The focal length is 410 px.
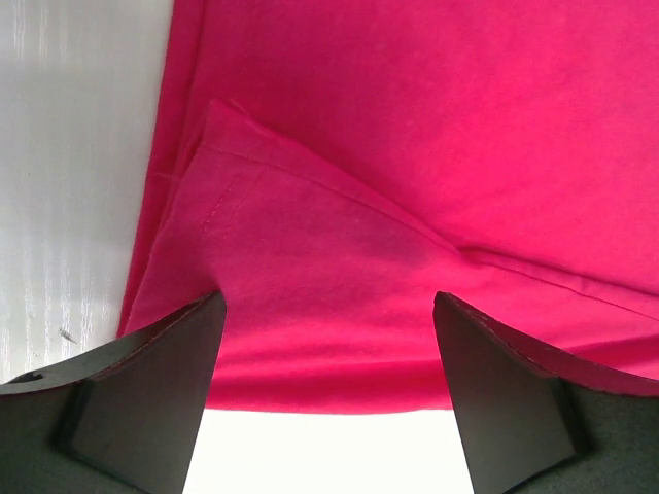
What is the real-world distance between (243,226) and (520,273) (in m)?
0.123

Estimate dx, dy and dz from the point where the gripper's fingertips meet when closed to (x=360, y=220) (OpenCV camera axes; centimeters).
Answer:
(1.2, -2.9, -0.3)

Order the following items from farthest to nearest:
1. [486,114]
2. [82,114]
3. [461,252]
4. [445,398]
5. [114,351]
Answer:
[445,398] → [461,252] → [486,114] → [82,114] → [114,351]

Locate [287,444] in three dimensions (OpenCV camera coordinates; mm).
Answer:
(-22, 97, 212)

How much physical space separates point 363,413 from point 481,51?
0.159 meters

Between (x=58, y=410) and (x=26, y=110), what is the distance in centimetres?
9.1

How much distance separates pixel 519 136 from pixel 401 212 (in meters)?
0.053

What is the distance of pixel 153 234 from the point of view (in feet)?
0.444

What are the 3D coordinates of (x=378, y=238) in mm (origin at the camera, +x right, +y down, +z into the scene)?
(18, -6, 153)

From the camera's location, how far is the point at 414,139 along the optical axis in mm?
142

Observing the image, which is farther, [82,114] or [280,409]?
[280,409]

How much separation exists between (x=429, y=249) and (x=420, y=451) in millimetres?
148

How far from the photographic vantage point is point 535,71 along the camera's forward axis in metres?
0.142

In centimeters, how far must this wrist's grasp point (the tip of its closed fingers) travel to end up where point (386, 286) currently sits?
3.0

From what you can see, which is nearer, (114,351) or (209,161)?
(114,351)

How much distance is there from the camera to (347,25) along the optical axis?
0.393 feet

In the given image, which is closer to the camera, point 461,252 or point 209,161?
point 209,161

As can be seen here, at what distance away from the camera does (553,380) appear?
7.1cm

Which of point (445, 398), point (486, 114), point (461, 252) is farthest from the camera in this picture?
point (445, 398)

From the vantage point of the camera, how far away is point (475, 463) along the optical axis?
11.0cm

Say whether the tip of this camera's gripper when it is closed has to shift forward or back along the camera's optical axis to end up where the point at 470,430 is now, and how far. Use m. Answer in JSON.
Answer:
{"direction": "back", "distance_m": 0.035}

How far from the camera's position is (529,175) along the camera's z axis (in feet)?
0.531

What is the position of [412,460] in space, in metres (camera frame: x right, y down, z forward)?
(0.050, 0.125, 0.251)

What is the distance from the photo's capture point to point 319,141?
5.28 inches

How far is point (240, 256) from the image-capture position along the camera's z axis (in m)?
0.144

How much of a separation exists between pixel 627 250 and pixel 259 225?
0.176m

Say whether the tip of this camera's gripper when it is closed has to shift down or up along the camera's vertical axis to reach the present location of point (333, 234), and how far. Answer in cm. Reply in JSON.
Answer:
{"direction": "up", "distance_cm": 2.5}
